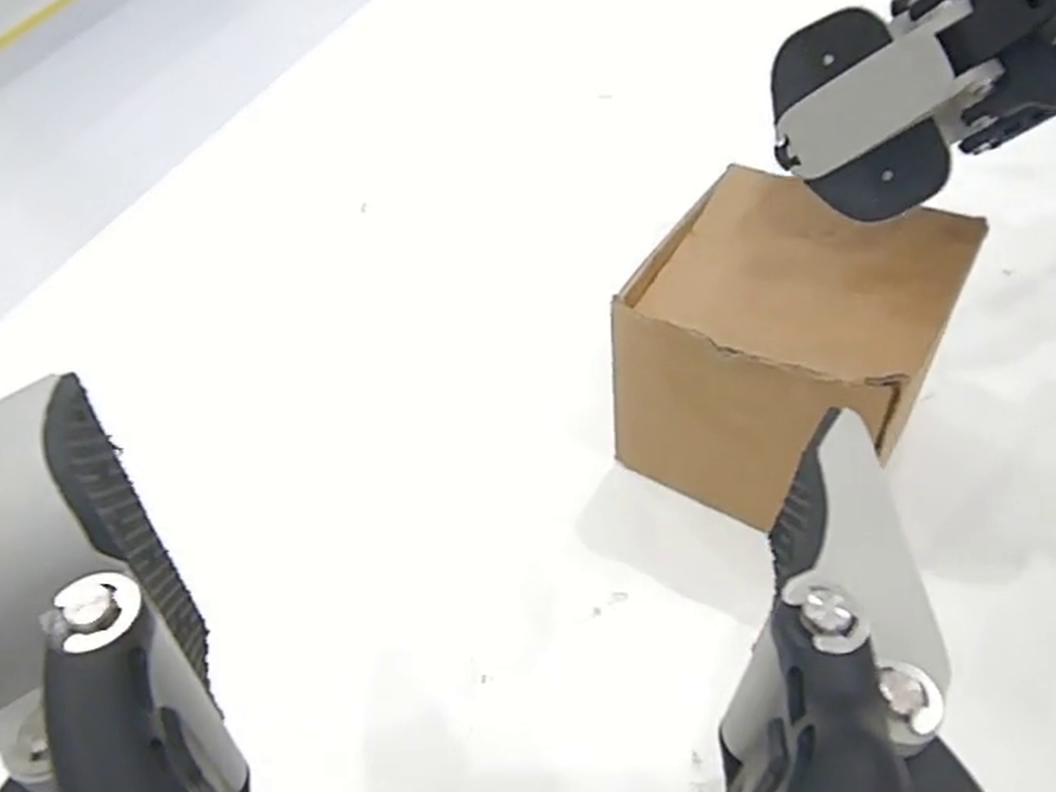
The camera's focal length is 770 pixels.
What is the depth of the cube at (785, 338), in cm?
21.7
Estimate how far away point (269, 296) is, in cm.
37.7
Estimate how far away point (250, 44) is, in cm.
209.1
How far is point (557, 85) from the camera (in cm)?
46.7
